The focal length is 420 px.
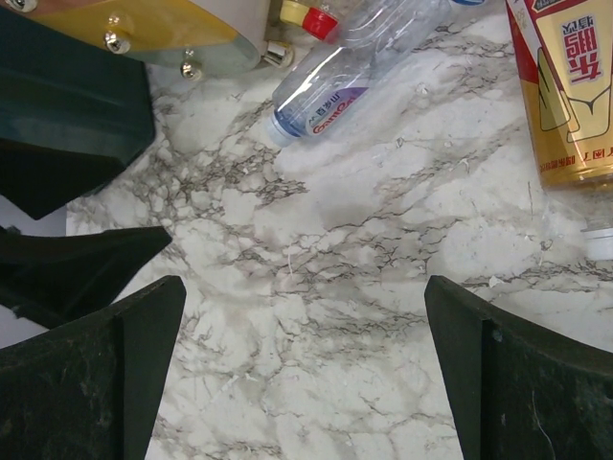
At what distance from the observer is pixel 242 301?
1.493ft

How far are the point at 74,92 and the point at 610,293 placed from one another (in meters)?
0.553

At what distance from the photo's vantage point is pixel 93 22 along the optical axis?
352mm

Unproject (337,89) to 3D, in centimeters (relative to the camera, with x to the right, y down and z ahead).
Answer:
(2.5, -11.3, 33.4)

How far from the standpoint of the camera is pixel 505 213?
0.289 meters

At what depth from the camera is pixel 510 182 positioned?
287mm

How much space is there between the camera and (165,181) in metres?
0.557

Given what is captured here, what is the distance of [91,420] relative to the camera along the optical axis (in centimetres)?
8.9

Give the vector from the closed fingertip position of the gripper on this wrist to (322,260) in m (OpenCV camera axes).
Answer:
(0.017, 0.009, 0.241)

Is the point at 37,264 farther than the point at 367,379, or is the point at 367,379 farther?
the point at 367,379

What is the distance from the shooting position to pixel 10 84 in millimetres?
431

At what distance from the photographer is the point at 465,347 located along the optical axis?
10.9 centimetres

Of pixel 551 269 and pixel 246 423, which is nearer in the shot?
pixel 551 269

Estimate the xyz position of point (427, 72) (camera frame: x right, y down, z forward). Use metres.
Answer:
(0.097, -0.126, 0.329)

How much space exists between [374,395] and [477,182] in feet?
0.638

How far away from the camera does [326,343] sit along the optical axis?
384 millimetres

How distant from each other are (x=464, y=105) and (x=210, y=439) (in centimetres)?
44.5

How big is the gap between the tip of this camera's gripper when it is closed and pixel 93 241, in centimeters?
15.4

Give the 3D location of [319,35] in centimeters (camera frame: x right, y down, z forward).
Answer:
(1.1, -16.6, 35.4)

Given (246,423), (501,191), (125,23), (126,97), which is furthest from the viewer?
(126,97)

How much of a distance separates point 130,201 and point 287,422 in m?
0.389

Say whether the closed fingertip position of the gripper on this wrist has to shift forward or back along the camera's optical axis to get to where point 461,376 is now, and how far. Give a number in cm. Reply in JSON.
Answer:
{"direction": "back", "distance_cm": 3.6}

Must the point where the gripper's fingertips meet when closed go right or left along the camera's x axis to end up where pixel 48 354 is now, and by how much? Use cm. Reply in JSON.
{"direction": "left", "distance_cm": 4.8}

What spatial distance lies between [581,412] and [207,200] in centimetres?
47.0

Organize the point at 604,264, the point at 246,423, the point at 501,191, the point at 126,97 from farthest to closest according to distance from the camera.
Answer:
the point at 126,97
the point at 246,423
the point at 501,191
the point at 604,264

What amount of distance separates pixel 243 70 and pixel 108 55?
0.232 meters
